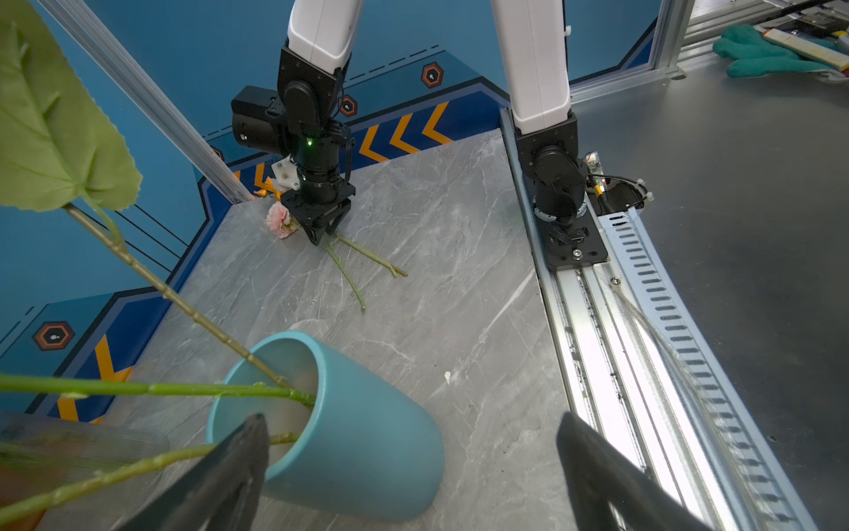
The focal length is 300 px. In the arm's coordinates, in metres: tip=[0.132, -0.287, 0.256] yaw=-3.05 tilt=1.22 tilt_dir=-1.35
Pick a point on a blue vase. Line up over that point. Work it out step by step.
Blue vase: pixel (364, 463)
Where the gripper would land: (500, 504)
Offset right in the picture: about -0.059 m
Offset up in the picture: about 0.008 m
Picture right, in the arm's axes = (cos(yaw), sin(yaw)) = (cos(-3.05), sin(-3.05)) = (-0.996, -0.091)
Picture up, in the arm's axes = (-sin(yaw), cos(yaw)) = (0.091, -0.996)
Move = offset right * picture right + offset up * picture up = -0.059 * (-0.996, -0.091) + 0.008 * (0.091, -0.996) = (0.059, -0.003) m
Goal = tip + move = (0.132, -0.287) + (0.059, -0.003) = (0.191, -0.290) m
Length of the move = sqrt(0.059^2 + (-0.003)^2) = 0.059 m
Lined up before the move (within 0.02 m)? 0.059 >= 0.02, so no
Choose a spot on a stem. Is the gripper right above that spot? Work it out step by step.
Stem: pixel (184, 454)
Where the gripper would land: (500, 504)
Offset right in the picture: about -0.113 m
Offset up in the picture: about 0.003 m
Picture right, in the arm's axes = (cos(yaw), sin(yaw)) = (cos(-3.05), sin(-3.05)) = (-0.996, -0.091)
Picture up, in the arm's axes = (-sin(yaw), cos(yaw)) = (0.091, -0.996)
Move = offset right * picture right + offset up * picture up = -0.113 * (-0.996, -0.091) + 0.003 * (0.091, -0.996) = (0.113, 0.007) m
Goal = tip + move = (0.132, -0.287) + (0.113, 0.007) = (0.245, -0.280) m
Length of the move = sqrt(0.113^2 + 0.007^2) = 0.113 m
Lined up (within 0.02 m)? 0.113 >= 0.02, so no
